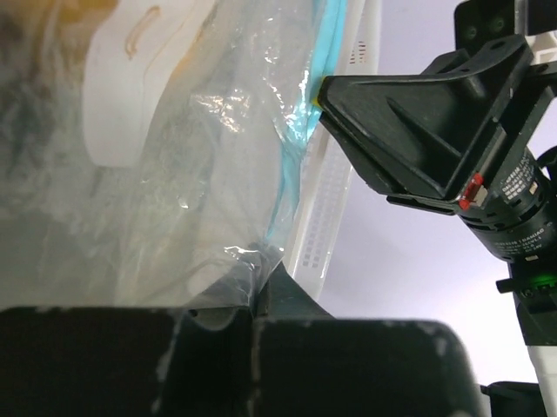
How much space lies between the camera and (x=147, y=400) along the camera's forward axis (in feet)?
0.099

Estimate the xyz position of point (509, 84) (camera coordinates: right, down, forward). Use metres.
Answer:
(0.121, -0.066, 0.175)

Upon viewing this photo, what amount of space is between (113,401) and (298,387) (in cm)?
1.6

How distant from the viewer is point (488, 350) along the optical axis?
26.90 inches

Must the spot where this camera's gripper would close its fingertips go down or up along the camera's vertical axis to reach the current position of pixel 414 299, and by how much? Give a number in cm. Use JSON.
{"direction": "down", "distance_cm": 17.2}

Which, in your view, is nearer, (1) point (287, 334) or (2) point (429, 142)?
(1) point (287, 334)

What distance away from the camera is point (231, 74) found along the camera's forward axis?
0.157 metres

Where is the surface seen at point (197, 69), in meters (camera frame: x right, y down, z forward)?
(-0.035, -0.063, 0.151)

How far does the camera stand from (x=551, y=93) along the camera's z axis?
177 millimetres

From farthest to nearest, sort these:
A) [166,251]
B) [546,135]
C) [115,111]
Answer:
1. [546,135]
2. [166,251]
3. [115,111]

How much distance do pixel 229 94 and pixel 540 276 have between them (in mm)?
240

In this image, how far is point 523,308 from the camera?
25.2cm

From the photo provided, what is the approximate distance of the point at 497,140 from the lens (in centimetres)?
17.3

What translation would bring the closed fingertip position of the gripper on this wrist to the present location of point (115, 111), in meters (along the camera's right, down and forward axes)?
(-0.055, -0.055, -0.023)

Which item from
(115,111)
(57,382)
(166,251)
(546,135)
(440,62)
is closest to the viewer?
(57,382)

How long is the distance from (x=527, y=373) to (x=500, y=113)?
71.6cm

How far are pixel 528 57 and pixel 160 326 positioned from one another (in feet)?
0.741

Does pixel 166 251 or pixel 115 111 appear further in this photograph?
pixel 166 251

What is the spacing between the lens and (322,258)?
0.476m

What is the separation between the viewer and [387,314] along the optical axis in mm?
738

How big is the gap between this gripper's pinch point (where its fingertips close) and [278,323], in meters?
0.117

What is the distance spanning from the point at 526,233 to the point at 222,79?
213 mm

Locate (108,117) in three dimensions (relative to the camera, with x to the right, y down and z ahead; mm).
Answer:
(-62, -34, 125)

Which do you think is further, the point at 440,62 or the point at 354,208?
the point at 354,208

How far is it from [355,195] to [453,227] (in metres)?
0.211

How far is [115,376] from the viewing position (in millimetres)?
30

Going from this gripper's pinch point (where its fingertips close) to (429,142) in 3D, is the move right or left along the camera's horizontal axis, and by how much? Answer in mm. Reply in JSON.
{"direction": "right", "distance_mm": 83}
